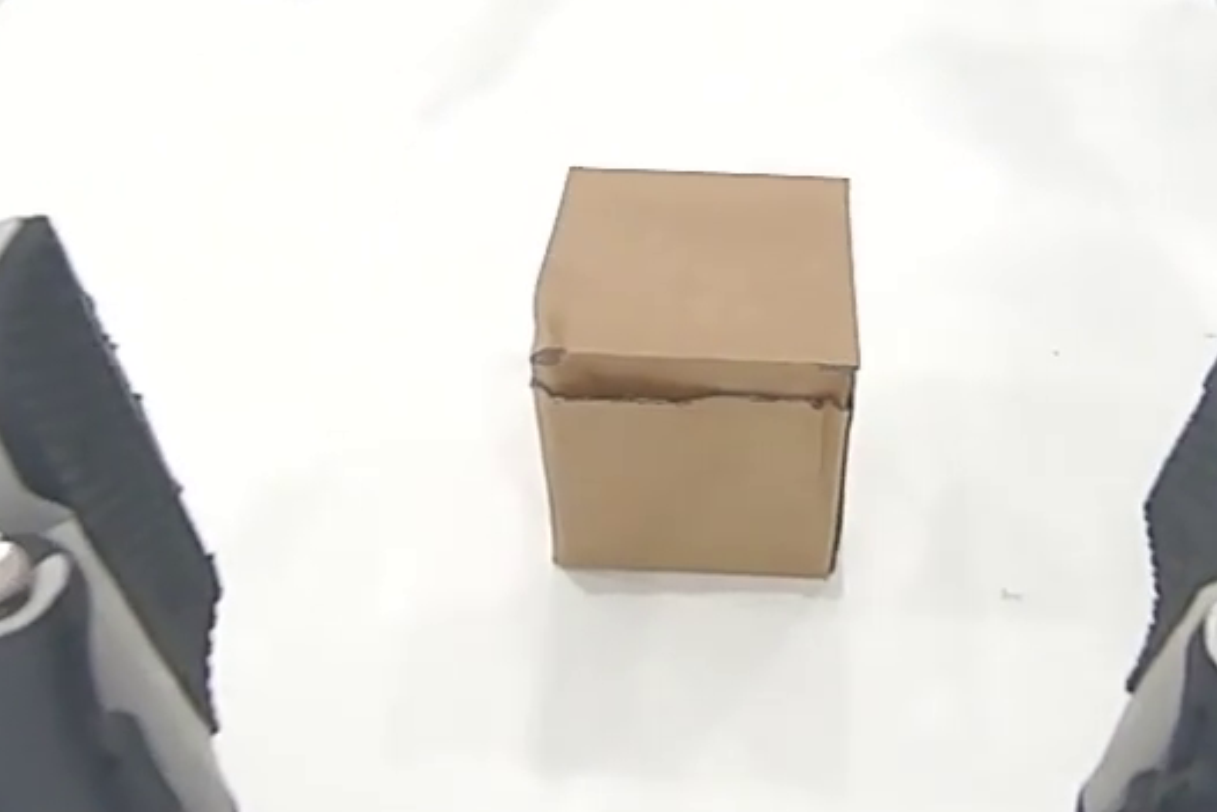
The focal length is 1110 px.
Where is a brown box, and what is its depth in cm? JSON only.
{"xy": [690, 308], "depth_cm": 26.5}
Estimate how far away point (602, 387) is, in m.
0.263
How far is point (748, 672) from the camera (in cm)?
29.2
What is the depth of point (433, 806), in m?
0.272
